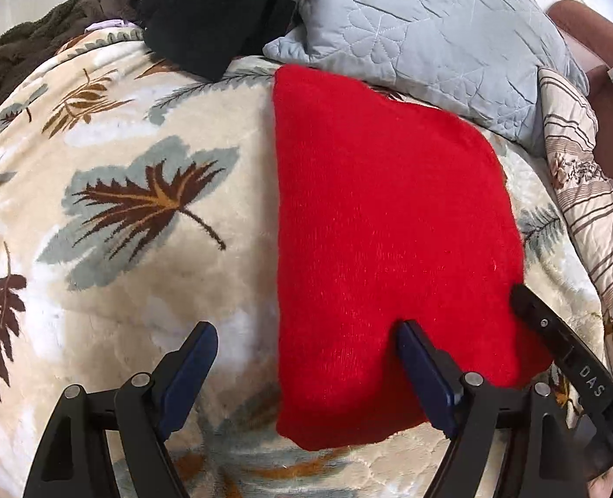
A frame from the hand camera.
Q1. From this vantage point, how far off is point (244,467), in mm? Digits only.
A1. 96

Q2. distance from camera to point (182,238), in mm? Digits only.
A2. 151

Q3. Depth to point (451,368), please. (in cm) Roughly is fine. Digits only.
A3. 7

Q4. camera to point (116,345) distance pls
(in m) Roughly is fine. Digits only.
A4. 0.11

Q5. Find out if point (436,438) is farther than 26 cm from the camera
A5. no

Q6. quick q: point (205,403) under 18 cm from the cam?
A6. yes

